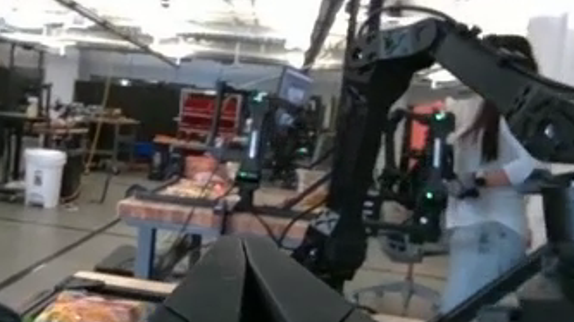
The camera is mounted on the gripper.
Let me check the distance from the spot at x=137, y=86 to the spot at x=31, y=95. [centimetres] Digits only.
108.8
how far away is the spot at x=493, y=300 from the camera in this shot
[centimetres] Digits only.
77.7
Say the depth of the spot at x=338, y=217. [centimetres] Digits only.
76.1
From this vantage point, how far off is the spot at x=571, y=298? [centimetres] Digits only.
47.7
Which has the larger distance to the camera, the spot at x=45, y=300 or the spot at x=31, y=95?
spot at x=31, y=95
Tell me the distance from the viewpoint to the spot at x=152, y=92. [centimetres] Digits only.
557.0
Find the depth of the spot at x=137, y=86. [centimetres] Digits only.
554.1
The spot at x=152, y=92 and the spot at x=45, y=300: distance? [centimetres] Digits only.
504.2
